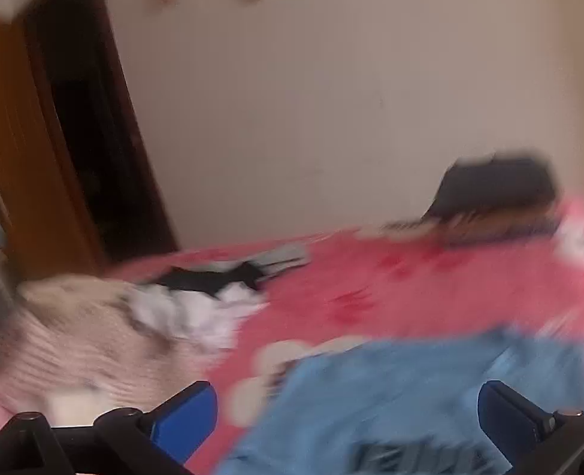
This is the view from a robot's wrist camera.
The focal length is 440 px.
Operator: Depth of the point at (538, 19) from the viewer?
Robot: The z-distance from the camera to the point at (538, 19) is 134.8 centimetres.
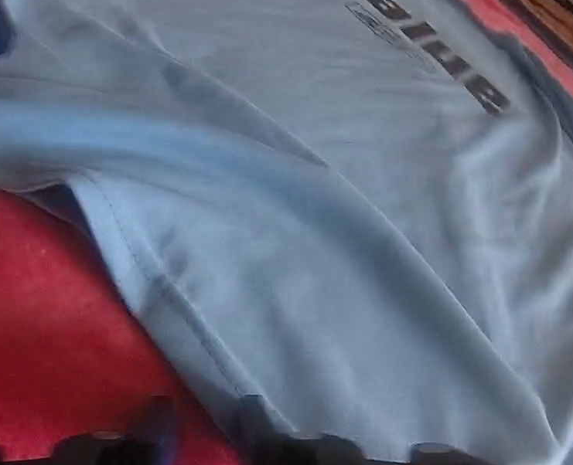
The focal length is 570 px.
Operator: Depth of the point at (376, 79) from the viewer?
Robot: The z-distance from the camera to the point at (376, 79) is 33.6 centimetres.
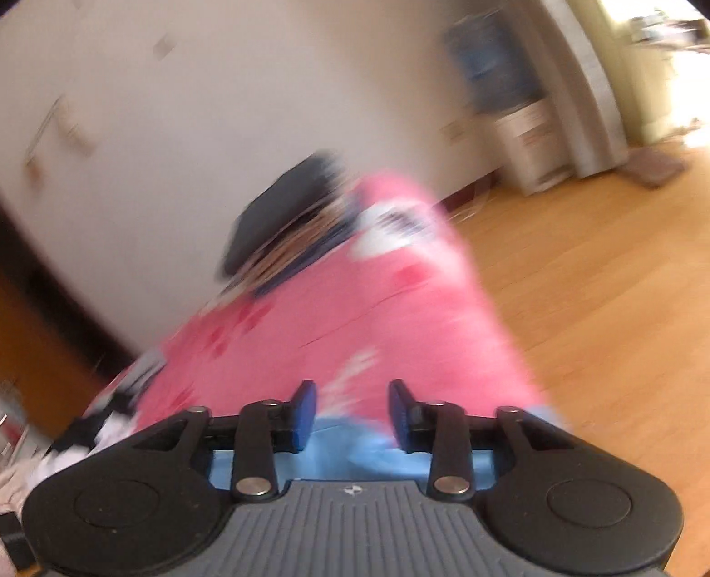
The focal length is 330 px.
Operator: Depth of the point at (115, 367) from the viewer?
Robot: The z-distance from the camera to the point at (115, 367) is 215.9 centimetres.
